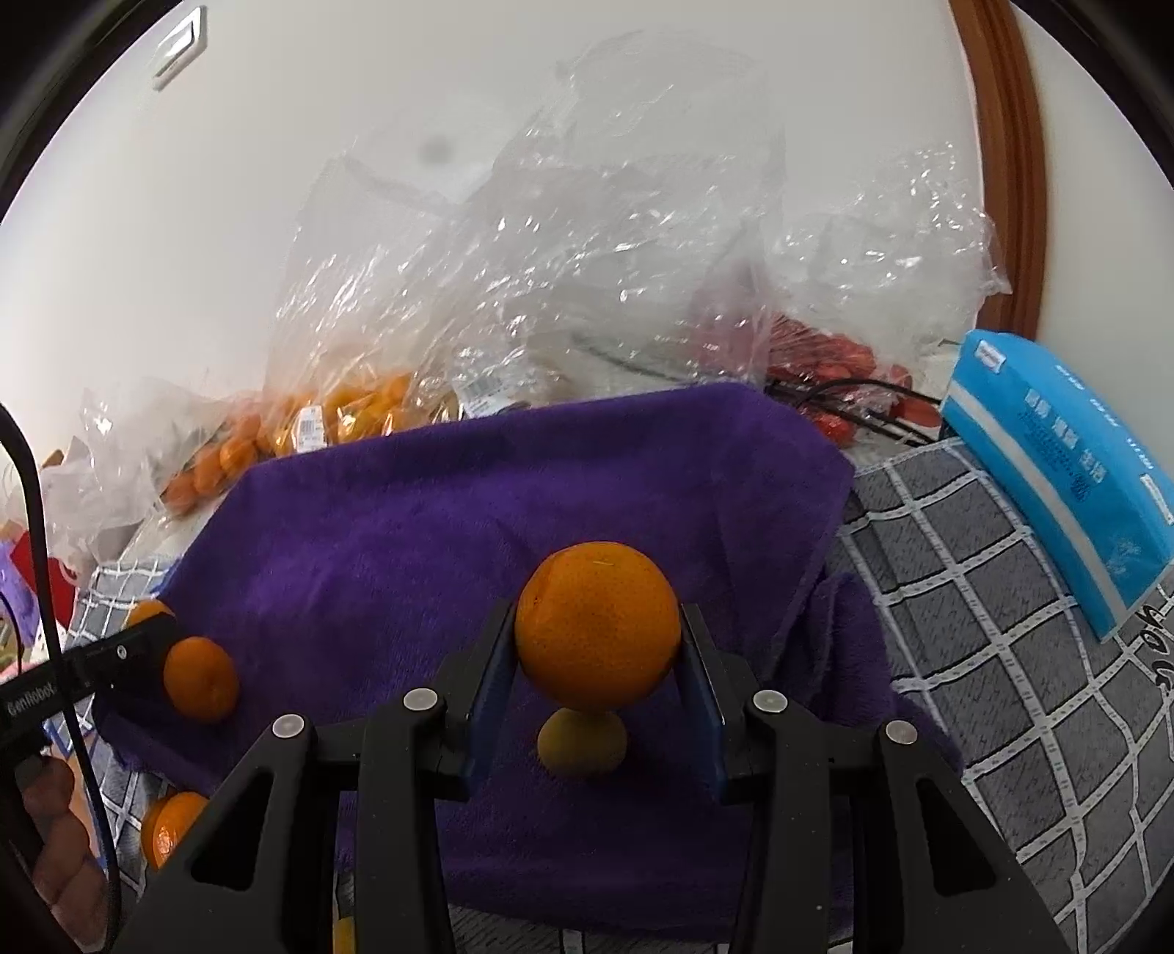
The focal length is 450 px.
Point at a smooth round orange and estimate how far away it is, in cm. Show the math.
Location: (596, 627)
Endpoints: (515, 634), (679, 619)
Span in pixels = √((679 − 515)² + (634 − 619)²) = 165 px
Physical span ≈ 3.9 cm
Distance = focal length × physical span / span in pixels = 450 × 3.9 / 165 = 10.6 cm
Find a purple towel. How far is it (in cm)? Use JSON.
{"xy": [344, 568], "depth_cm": 20.4}
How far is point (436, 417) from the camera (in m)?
0.264
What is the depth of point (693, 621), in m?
0.106
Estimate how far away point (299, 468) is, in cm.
24.1
